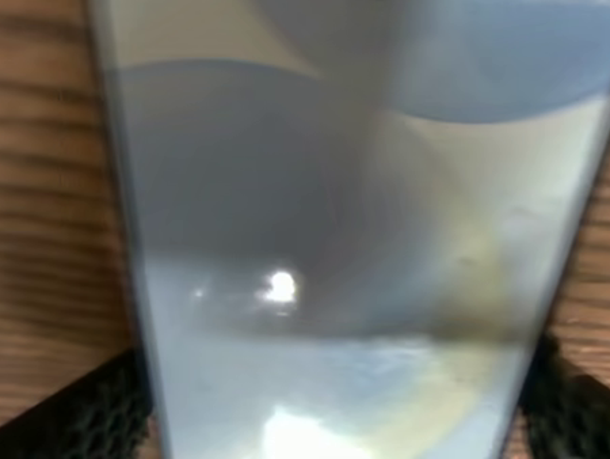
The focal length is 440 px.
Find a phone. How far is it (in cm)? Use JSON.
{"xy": [362, 113], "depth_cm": 6.4}
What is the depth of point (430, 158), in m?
0.07
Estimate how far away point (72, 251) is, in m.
0.09
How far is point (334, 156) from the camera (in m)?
0.07
